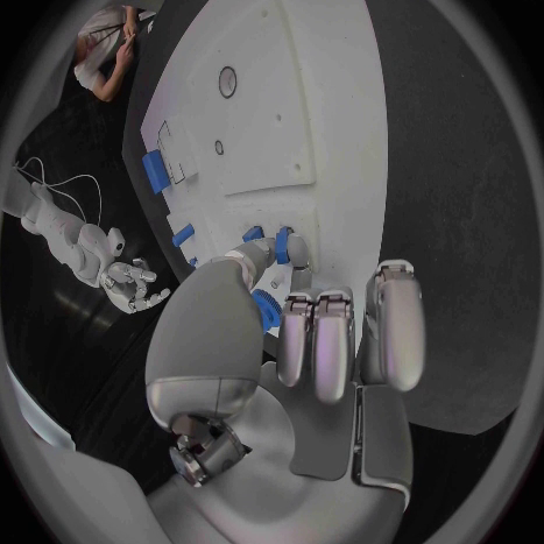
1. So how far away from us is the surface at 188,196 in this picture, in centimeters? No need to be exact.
From the lens, the surface at 188,196 is about 23 centimeters away.
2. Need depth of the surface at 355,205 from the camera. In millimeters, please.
Looking through the camera, the surface at 355,205 is about 98 millimeters away.
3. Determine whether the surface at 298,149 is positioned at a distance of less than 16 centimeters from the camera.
Yes
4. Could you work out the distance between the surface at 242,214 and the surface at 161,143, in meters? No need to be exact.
Taking depth into account, the surface at 242,214 and the surface at 161,143 are 0.16 meters apart.
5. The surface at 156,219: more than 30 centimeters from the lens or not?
Yes
